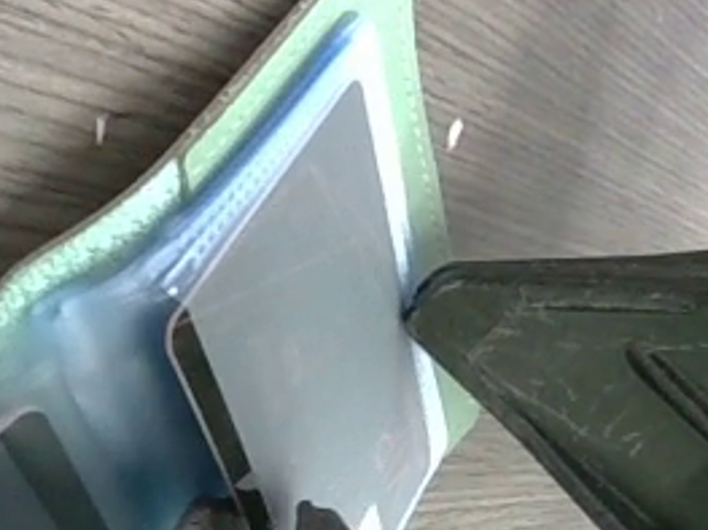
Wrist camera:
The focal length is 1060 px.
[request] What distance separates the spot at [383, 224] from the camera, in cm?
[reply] about 17.4 centimeters
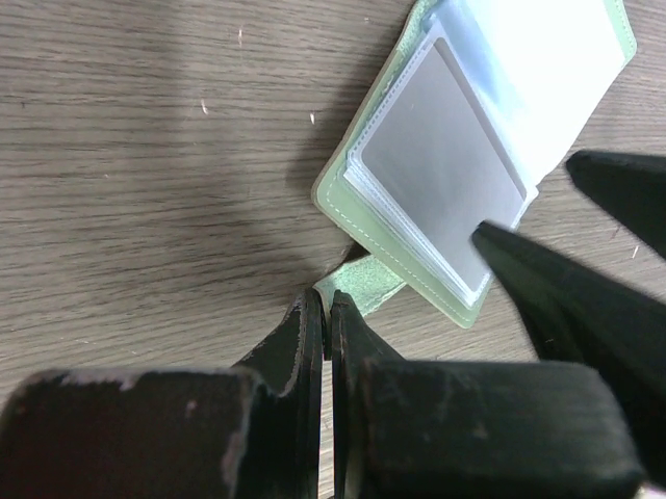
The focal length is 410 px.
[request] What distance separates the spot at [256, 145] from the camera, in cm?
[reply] about 12.7 centimeters
